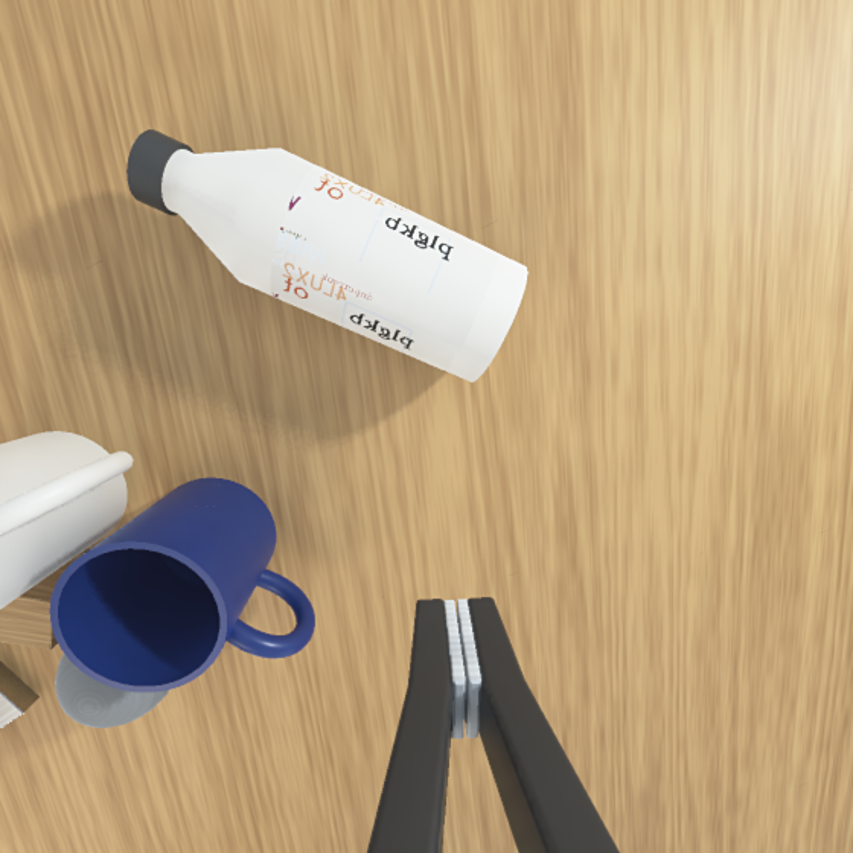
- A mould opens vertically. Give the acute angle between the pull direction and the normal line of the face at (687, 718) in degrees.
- 0 deg
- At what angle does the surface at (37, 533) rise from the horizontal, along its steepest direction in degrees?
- 90 deg
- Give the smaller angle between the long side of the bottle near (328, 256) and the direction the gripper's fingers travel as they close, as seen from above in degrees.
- 24 deg
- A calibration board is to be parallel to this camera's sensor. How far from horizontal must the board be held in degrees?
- 13 deg
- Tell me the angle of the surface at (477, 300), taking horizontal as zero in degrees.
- 6 deg
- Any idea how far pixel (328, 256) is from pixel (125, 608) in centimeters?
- 19.4 centimetres
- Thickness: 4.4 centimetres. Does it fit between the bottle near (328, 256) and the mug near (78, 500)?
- yes
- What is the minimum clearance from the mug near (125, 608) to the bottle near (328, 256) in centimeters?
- 10.6 centimetres
